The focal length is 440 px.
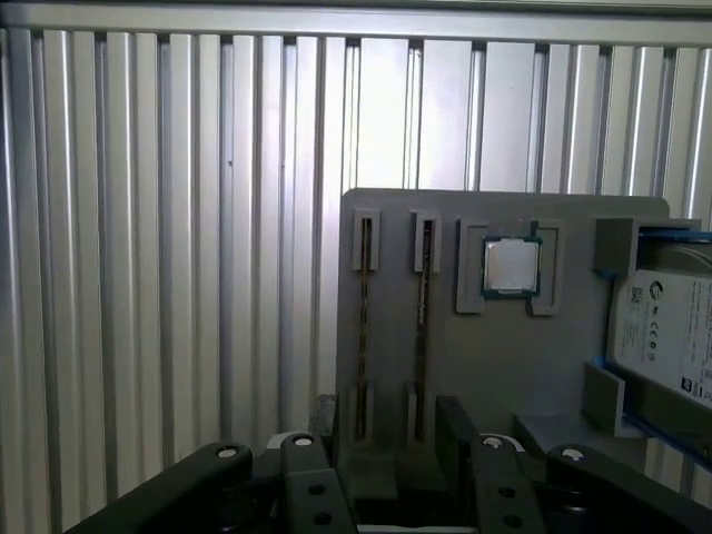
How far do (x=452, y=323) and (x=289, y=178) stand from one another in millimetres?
138

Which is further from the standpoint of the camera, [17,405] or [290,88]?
[17,405]

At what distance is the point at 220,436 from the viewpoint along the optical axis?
0.979 feet

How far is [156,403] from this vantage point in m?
0.297

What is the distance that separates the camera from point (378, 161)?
0.279 m

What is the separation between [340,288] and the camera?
28.1 cm

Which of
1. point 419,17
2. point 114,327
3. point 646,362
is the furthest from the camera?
point 114,327

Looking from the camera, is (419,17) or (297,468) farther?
(419,17)

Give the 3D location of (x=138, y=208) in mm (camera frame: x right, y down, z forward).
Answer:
(-142, -42, 284)

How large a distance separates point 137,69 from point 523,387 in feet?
1.049

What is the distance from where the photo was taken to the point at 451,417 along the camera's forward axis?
131mm

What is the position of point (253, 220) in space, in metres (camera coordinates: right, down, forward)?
(-0.067, -0.033, 0.284)

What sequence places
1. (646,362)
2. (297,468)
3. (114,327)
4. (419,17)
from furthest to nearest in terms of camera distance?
(114,327)
(419,17)
(646,362)
(297,468)

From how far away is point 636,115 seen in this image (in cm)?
27.3

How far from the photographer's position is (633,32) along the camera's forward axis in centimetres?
26.8

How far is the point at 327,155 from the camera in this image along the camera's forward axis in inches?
10.98

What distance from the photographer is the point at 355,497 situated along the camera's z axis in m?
0.256

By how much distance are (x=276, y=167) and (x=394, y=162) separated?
7.5 centimetres

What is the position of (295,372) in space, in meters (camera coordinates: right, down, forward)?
(-0.041, 0.067, 0.293)

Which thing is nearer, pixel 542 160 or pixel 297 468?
pixel 297 468

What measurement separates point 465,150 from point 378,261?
0.301 feet

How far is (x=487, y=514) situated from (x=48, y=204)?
0.319 meters

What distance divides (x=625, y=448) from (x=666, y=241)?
146 mm
